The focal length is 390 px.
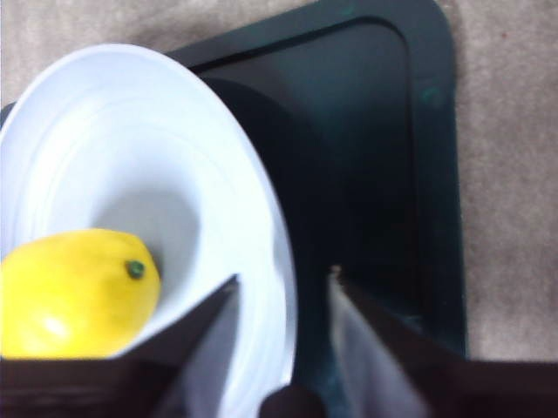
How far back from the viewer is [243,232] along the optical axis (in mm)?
151

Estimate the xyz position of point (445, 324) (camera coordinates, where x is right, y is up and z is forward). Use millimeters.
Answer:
(50, -37, 124)

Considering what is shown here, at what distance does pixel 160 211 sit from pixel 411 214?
10.7 centimetres

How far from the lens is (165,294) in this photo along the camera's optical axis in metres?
0.180

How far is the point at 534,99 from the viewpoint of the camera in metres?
0.115

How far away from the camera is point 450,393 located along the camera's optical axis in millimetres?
57

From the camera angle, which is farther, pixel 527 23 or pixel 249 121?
pixel 249 121

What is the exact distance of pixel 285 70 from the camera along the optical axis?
0.149 meters

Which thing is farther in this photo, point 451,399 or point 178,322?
point 178,322

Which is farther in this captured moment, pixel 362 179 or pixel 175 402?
pixel 362 179

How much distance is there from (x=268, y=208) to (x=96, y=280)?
6.6 centimetres

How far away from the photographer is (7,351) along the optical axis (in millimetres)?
140

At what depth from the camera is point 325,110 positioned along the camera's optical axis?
142 mm

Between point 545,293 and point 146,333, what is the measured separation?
16.0 cm

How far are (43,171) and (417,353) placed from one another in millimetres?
197

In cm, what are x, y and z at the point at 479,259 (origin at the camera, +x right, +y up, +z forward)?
(6.1, -1.6, 12.5)

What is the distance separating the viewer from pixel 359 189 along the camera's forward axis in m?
0.138

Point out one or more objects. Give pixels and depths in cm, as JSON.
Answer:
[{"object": "plate", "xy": [131, 157], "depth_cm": 17.8}, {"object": "lemon", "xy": [74, 292], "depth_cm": 13.4}]
